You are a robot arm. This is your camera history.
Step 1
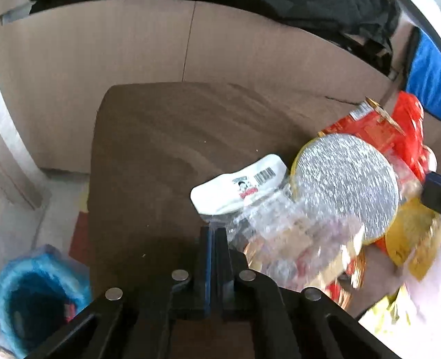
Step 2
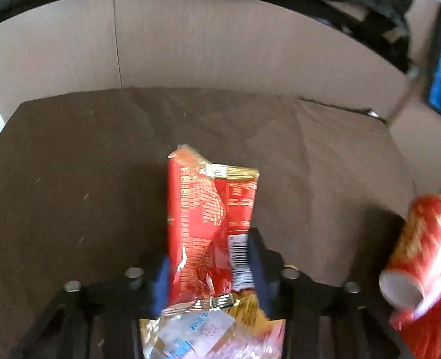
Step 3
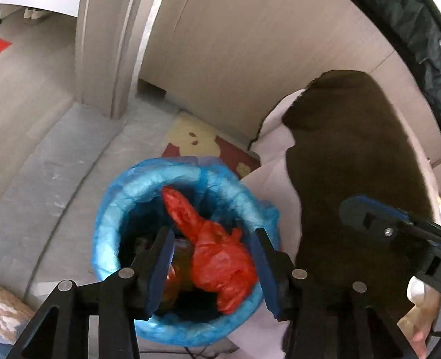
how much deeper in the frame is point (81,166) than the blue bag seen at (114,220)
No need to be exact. about 26cm
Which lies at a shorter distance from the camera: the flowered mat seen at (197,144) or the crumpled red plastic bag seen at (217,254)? the crumpled red plastic bag
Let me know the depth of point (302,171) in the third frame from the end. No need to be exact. about 17cm
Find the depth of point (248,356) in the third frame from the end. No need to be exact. about 10cm
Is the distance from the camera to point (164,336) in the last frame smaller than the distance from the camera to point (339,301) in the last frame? no
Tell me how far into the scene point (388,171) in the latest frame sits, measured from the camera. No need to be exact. about 21cm
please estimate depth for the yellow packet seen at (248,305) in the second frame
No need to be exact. about 11cm
